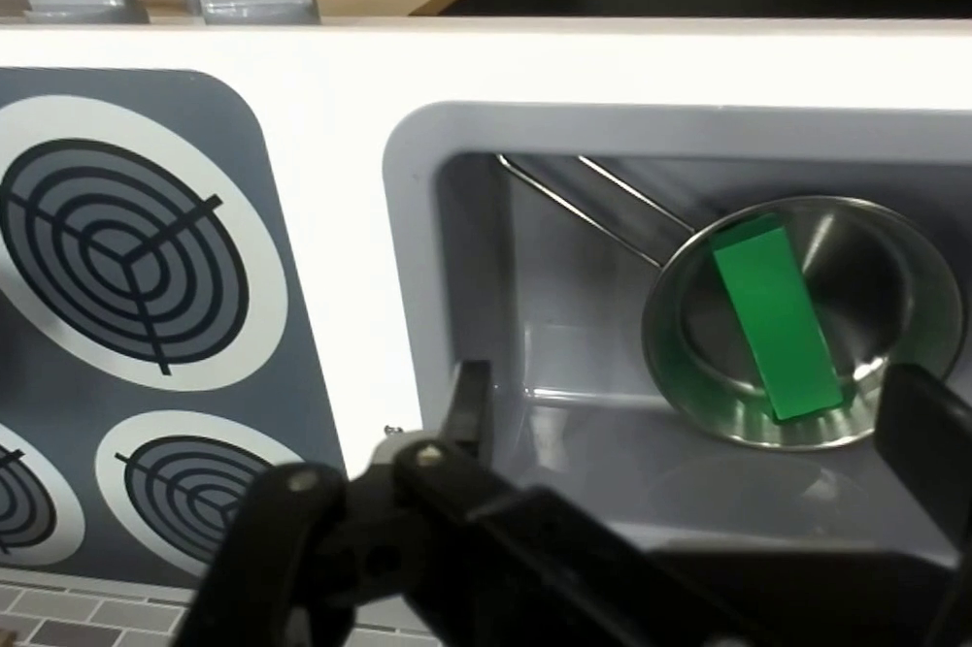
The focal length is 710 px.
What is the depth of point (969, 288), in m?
0.285
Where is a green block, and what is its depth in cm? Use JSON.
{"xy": [753, 252], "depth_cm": 27.4}
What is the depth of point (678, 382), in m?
0.310
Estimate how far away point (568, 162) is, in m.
0.280
